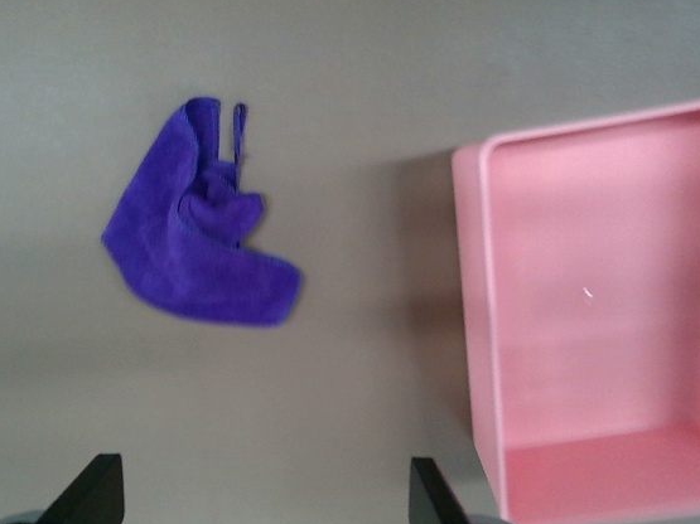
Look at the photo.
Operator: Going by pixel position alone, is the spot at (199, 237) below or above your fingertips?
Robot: above
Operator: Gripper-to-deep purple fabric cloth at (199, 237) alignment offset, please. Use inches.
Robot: 3 left, then 3 up
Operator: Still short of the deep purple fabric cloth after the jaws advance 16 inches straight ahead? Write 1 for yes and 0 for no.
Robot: 0
